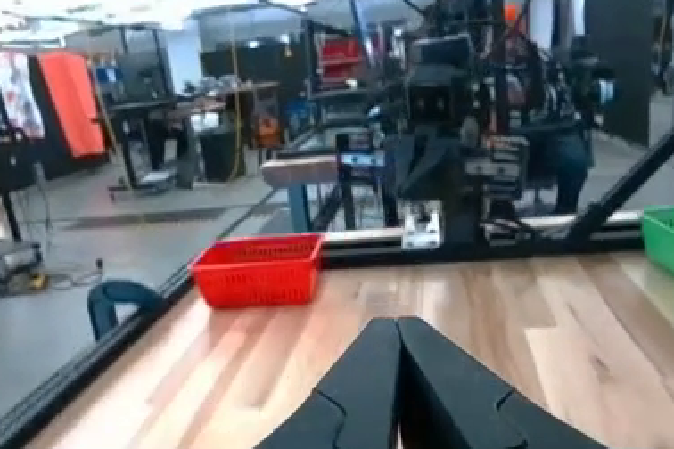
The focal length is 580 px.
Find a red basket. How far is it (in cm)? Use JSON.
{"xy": [259, 269], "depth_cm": 66.2}
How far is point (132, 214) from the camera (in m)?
5.185
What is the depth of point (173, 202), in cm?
536.5
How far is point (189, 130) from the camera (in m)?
5.286
